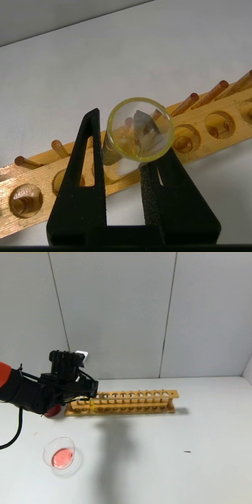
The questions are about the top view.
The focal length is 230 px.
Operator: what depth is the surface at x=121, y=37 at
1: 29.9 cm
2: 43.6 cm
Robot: 1
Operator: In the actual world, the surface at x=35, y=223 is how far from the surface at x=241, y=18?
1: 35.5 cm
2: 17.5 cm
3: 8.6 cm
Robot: 1
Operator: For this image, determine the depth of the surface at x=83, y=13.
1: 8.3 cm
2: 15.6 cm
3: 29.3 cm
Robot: 3
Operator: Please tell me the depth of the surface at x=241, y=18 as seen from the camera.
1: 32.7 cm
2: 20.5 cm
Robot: 1
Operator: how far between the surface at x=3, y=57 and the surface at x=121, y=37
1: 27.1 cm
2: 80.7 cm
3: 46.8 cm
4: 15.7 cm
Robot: 4
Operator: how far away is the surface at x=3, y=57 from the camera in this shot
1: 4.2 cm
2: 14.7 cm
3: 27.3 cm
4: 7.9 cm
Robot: 3
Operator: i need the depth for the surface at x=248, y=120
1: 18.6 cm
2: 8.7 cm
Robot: 1
